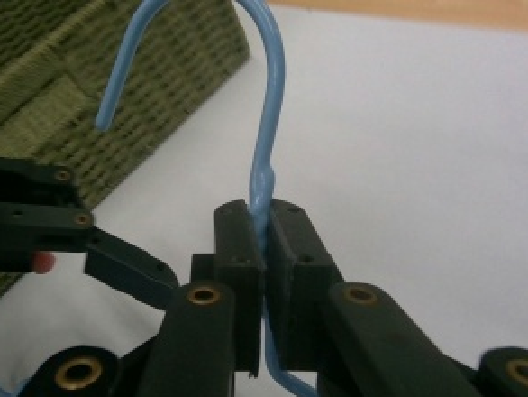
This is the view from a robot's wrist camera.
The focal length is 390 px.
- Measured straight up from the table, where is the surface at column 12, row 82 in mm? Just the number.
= 111
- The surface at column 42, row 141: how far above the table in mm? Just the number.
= 69
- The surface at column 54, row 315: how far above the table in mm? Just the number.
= 0
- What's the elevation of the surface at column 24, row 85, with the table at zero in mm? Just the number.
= 105
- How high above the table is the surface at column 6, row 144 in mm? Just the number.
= 83
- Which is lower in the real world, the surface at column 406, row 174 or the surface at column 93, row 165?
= surface at column 406, row 174
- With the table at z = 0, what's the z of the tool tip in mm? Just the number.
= 111
